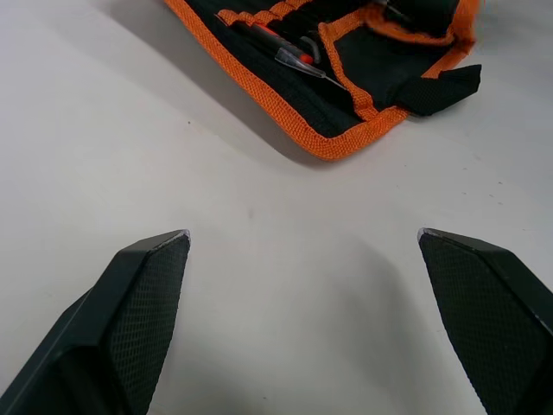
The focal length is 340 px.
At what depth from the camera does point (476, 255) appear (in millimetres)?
74

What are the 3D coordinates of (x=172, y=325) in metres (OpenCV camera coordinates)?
(-0.026, 0.029, 0.085)

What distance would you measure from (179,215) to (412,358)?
84mm

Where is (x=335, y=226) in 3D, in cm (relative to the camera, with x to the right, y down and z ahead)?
(2.1, 0.7, 11.8)

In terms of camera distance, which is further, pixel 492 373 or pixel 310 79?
pixel 310 79

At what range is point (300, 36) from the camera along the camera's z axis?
17.8 centimetres

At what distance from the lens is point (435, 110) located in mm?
158

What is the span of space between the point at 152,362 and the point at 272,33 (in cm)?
15.9

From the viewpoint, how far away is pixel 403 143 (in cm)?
14.6

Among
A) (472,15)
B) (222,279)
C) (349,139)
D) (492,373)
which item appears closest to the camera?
(492,373)

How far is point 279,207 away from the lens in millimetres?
122

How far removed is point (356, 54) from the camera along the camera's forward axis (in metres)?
0.172

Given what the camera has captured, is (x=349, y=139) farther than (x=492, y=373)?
Yes

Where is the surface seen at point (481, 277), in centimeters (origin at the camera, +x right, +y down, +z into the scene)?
(4.4, 1.5, 7.2)

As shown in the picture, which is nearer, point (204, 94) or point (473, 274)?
point (473, 274)

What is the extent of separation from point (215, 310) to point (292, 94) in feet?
0.300

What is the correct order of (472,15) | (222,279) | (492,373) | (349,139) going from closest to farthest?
(492,373) → (222,279) → (349,139) → (472,15)

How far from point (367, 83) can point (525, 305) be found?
126 mm

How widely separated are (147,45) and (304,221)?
4.85 inches

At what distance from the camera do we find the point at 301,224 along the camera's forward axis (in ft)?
0.388

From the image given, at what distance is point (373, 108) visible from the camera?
152 millimetres

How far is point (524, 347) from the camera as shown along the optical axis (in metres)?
0.060

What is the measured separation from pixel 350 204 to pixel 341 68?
71 mm
